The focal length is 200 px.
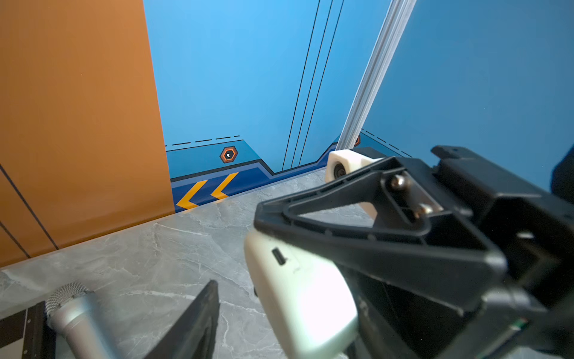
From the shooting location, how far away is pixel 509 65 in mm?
422

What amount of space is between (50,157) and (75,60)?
14.4 cm

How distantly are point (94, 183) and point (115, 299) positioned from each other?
187mm

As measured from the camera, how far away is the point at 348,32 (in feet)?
1.677

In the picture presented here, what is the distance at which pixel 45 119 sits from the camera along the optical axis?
0.278m

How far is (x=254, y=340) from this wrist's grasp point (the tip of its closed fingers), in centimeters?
29.1

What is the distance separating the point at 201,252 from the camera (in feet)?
1.332

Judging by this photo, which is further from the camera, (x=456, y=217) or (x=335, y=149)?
(x=335, y=149)

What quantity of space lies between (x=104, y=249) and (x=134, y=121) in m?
0.232

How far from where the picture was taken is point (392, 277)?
6.8 centimetres

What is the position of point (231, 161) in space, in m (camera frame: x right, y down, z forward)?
(-0.122, -0.033, 0.513)

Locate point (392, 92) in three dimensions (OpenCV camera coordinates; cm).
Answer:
(34.4, -23.7, 61.0)

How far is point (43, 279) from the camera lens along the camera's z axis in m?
0.319

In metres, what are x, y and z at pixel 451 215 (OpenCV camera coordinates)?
(0.059, 0.013, 0.069)

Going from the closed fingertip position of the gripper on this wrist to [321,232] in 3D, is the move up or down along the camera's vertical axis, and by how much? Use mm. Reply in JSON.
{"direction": "up", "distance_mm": 29}

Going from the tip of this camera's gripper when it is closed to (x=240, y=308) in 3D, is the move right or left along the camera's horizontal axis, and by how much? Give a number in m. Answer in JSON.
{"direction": "left", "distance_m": 0.066}

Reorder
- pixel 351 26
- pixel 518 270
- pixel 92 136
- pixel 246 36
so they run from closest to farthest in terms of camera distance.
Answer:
1. pixel 518 270
2. pixel 92 136
3. pixel 246 36
4. pixel 351 26

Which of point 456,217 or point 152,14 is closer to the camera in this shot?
point 456,217

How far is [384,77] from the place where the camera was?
24.45 inches

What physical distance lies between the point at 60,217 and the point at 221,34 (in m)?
0.412

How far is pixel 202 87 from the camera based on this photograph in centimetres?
37.8

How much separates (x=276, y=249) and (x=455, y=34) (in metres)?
0.669

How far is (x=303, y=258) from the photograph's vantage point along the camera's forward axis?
0.080m

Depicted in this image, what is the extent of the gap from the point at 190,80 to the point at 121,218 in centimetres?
30.3

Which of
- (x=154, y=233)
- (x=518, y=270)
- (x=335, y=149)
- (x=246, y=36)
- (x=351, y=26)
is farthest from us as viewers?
(x=335, y=149)

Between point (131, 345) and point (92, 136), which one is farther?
point (92, 136)

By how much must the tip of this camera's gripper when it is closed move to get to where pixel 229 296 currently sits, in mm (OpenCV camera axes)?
(-88, 147, 260)
